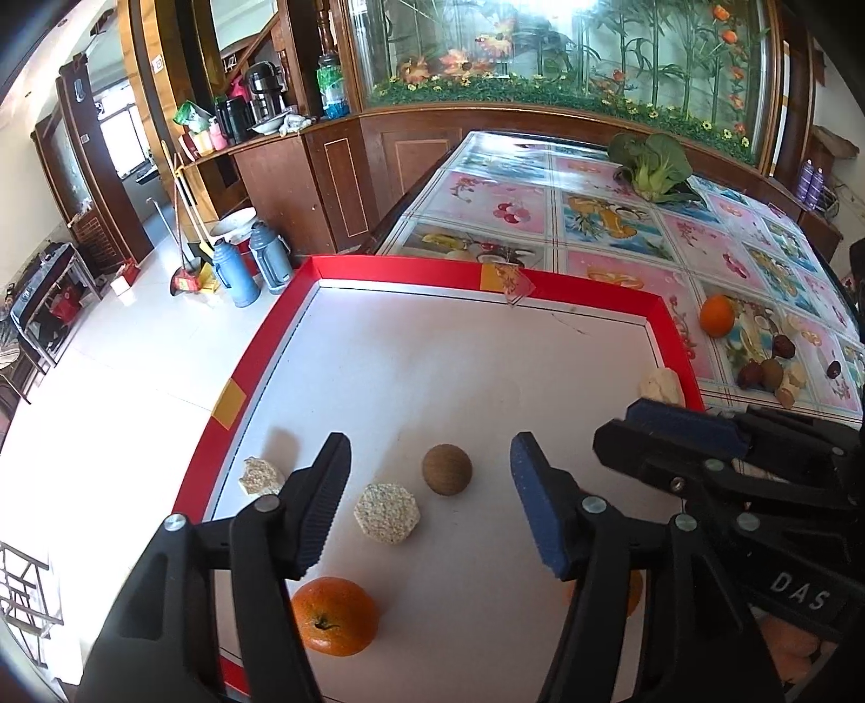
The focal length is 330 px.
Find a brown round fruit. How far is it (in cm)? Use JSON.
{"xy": [446, 467], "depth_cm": 13.2}
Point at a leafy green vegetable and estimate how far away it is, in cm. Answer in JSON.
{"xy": [656, 167], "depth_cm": 30.9}
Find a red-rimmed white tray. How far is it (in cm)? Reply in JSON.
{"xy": [400, 355], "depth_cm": 19.7}
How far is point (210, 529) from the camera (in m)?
0.064
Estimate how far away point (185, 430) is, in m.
1.037
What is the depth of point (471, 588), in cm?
11.6
